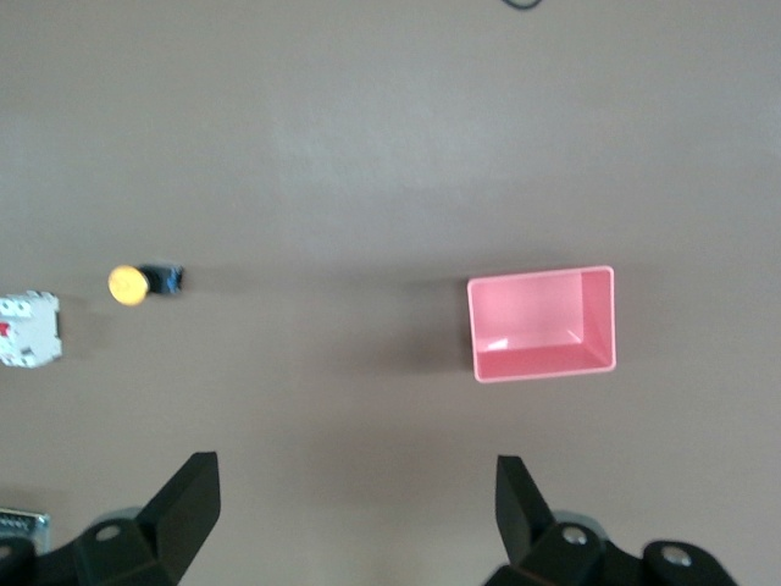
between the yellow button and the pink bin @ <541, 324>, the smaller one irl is the yellow button.
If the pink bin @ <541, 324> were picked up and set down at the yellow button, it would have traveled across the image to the left.
